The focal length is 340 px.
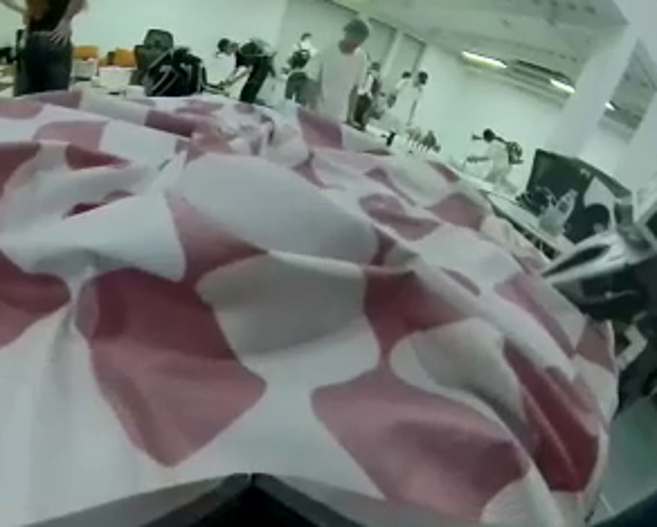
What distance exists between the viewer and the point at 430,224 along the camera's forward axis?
0.394 meters

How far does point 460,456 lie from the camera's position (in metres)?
0.156

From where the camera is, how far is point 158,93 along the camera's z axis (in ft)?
5.505

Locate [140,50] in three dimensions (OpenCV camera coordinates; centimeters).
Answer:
(-182.3, -231.7, 296.6)

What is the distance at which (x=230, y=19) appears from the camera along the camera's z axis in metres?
5.528

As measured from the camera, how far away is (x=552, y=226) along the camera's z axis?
126.3 cm

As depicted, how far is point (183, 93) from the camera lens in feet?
5.596

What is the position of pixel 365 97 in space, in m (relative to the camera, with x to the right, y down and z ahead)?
(0.466, -1.876, 3.815)

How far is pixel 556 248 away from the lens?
3.897 feet

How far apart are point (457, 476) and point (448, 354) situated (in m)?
0.071

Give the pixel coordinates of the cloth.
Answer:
(140, 302)

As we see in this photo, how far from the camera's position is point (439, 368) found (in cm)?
19.6
